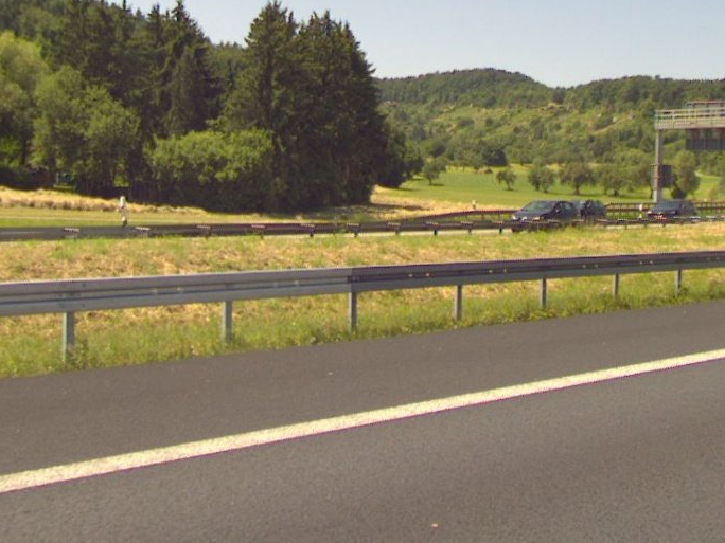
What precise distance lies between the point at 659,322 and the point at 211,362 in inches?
266

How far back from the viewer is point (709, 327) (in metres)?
13.7

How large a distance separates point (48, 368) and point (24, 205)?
55163 millimetres

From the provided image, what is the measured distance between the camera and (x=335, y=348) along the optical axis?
10.9 meters

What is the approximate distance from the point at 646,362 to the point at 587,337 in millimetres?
1986

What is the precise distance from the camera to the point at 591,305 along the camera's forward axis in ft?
52.3

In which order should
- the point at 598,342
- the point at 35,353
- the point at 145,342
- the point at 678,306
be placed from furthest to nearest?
the point at 678,306
the point at 598,342
the point at 145,342
the point at 35,353

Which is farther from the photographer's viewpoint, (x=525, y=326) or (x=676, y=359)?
(x=525, y=326)

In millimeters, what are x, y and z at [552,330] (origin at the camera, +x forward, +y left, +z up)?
(13062, -2240, -668)

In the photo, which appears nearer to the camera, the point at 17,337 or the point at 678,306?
the point at 17,337

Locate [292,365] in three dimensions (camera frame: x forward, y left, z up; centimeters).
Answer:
(991, 68, -84)

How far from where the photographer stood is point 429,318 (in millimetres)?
13651

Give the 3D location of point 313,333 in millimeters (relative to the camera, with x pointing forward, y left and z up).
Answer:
(12107, 587, -678)

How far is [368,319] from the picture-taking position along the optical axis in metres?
13.7

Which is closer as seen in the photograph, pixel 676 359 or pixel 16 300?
pixel 16 300

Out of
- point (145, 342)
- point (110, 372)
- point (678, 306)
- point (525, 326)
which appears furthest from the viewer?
point (678, 306)

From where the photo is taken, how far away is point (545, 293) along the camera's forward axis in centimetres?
1827

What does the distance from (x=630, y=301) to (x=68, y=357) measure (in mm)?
9764

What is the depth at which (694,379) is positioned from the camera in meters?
9.34

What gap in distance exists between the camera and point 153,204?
70.4 meters

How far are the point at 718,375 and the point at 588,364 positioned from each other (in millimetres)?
1116

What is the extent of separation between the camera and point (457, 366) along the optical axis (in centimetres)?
999

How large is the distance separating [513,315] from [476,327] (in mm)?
1569
